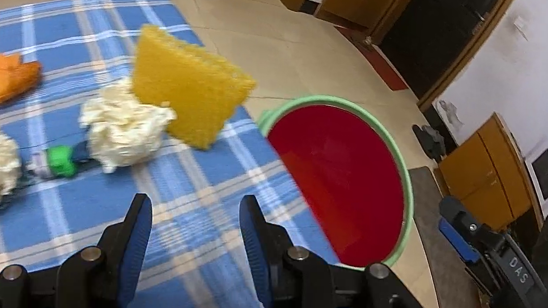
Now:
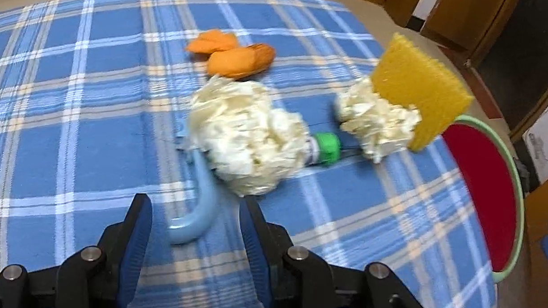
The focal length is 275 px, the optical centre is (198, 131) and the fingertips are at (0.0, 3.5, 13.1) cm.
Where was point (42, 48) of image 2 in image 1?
out of view
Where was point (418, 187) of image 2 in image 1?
[199, 191]
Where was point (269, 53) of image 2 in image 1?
[27, 71]
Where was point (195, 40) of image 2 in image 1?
out of view
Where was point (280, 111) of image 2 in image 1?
out of view
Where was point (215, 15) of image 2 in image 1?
[15, 35]
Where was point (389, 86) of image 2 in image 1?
[144, 85]
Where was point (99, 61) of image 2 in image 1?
out of view
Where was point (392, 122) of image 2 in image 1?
[129, 126]
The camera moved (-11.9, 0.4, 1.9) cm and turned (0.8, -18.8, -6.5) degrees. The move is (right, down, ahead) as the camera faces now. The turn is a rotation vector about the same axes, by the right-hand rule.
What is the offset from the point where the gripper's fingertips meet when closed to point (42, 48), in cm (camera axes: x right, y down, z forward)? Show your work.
Match in image 1: out of view, so can't triangulate
Depth ≈ 22.6 cm
Right of the camera ≈ -15.2 cm
Down from the camera ≈ -8.1 cm
Offset = (right, down, depth) − fingertips = (-15.2, -8.1, 22.6) − (0.0, 3.5, 13.1) = (-15.2, -11.6, 9.5) cm
If I closed now, would that point be between the fingertips? no
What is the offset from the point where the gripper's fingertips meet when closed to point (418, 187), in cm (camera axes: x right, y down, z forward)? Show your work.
Match in image 1: (199, 191)
Lens distortion: too large to triangulate
Depth ≈ 16.5 cm
Right of the camera ≈ 17.7 cm
Down from the camera ≈ 4.5 cm
Offset = (right, down, depth) − fingertips = (17.7, 4.5, 16.5) − (0.0, 3.5, 13.1) = (17.7, 1.0, 3.4) cm
If I closed now, would that point be between the fingertips? no
